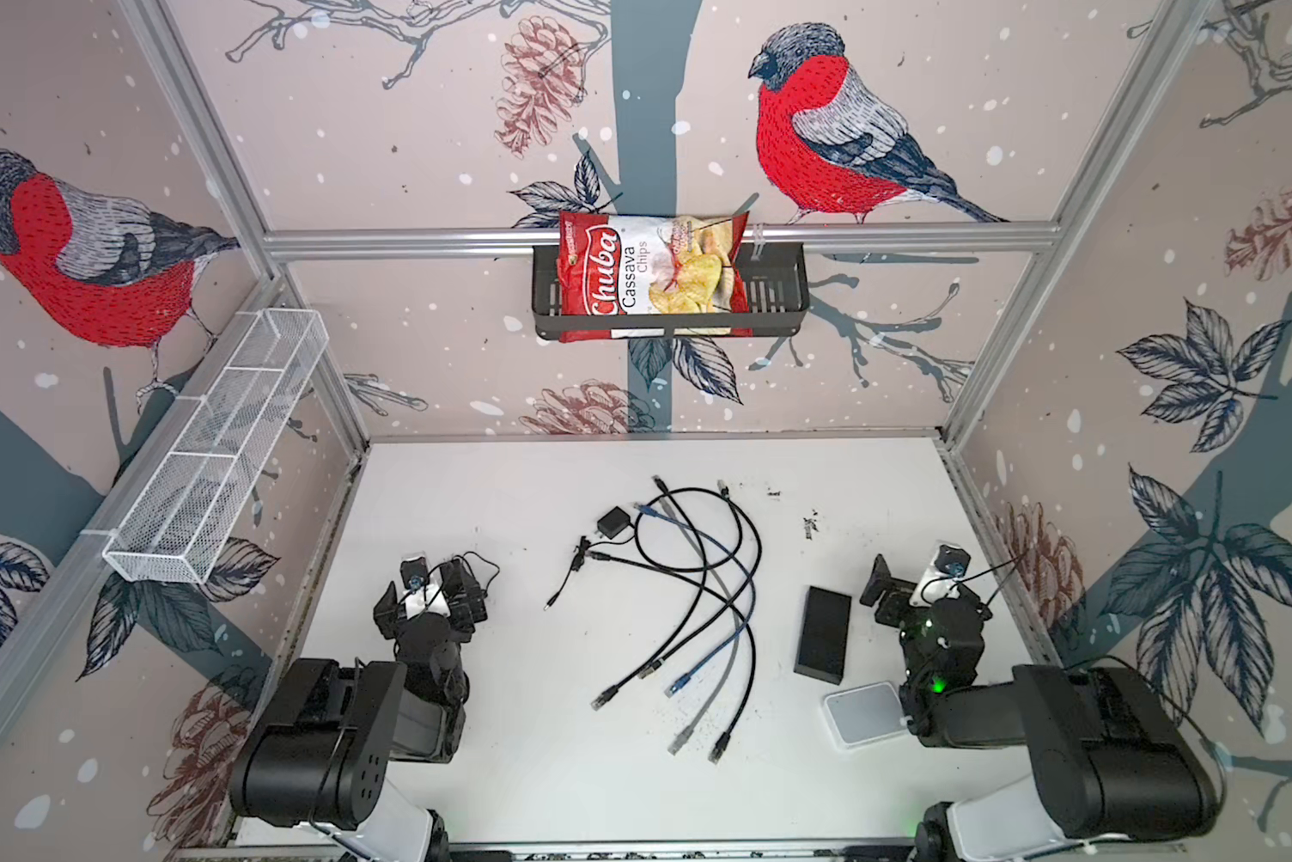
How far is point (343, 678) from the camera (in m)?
0.544
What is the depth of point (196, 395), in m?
0.788
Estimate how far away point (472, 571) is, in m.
1.040
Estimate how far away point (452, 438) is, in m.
1.331
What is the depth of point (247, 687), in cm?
92.4
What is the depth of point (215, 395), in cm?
80.7
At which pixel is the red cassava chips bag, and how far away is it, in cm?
(608, 264), 90.8 cm
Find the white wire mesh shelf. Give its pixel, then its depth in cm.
(179, 516), 72.4 cm
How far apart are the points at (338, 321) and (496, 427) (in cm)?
34.6
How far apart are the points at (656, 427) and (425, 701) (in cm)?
77.2
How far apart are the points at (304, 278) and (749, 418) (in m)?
0.842
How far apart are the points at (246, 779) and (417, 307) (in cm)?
82.5
